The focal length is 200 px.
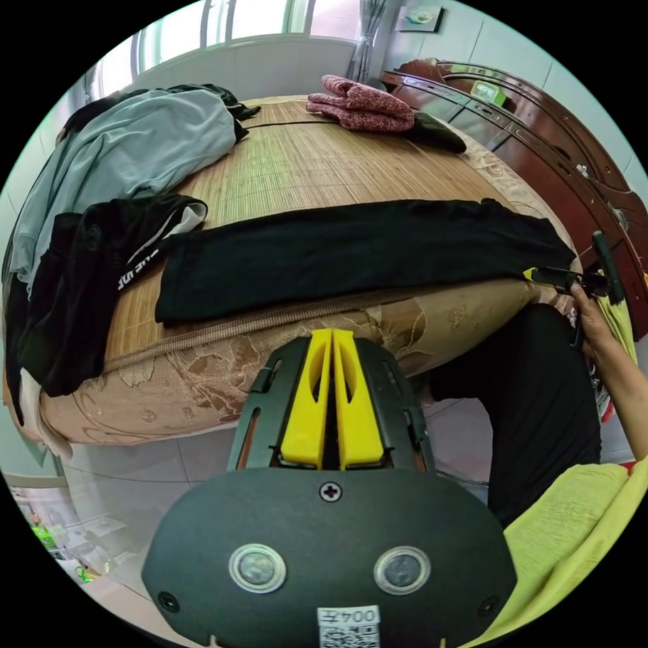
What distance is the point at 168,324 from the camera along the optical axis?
7.63 inches

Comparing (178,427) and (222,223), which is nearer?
(178,427)

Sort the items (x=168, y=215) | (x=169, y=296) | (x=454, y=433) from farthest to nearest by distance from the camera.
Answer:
(x=454, y=433), (x=168, y=215), (x=169, y=296)

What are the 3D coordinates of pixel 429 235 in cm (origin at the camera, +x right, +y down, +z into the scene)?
(16.4, -14.2, 27.6)

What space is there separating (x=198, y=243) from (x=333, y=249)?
0.595 feet

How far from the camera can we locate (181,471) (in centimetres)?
54.2

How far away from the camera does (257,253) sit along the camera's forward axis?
0.753 ft

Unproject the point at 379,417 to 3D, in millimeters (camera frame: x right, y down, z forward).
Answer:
(21, 36, 70)

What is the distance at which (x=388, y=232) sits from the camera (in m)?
0.267

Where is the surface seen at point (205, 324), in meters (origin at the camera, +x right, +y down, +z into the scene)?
(-0.129, -0.001, 0.198)

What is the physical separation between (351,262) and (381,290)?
5.0 cm

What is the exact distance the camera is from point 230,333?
0.198 metres

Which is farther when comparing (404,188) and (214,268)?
(404,188)

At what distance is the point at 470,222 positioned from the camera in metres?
0.319

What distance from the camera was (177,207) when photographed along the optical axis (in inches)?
9.13

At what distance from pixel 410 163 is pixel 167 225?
1.976 feet

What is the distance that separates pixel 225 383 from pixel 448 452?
0.944m

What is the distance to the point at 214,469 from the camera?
0.568 meters

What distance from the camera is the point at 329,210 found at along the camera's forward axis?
0.903 ft

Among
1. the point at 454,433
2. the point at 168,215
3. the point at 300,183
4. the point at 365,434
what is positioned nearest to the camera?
the point at 365,434

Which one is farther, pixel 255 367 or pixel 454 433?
pixel 454 433

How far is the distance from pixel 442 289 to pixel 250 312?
0.245 meters

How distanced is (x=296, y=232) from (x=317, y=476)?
0.264m
